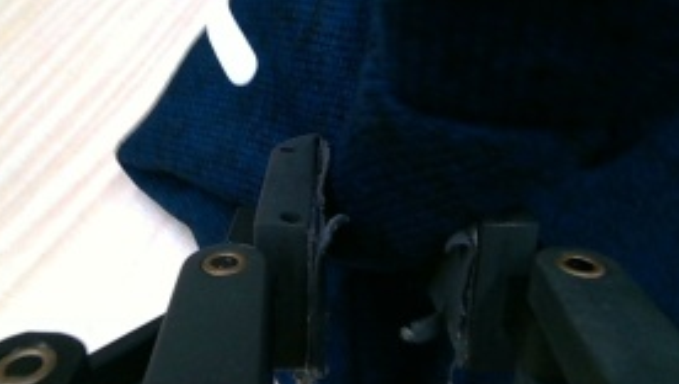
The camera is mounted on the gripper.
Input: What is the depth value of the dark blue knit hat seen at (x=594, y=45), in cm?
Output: 5.5 cm.
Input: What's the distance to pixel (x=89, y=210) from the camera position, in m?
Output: 0.154 m.
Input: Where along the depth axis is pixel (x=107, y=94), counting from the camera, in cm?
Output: 17.1 cm.
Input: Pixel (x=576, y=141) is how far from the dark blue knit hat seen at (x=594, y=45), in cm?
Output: 1.5 cm.
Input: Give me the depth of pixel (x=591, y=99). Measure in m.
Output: 0.061 m.
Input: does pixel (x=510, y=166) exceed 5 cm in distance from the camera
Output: Yes.
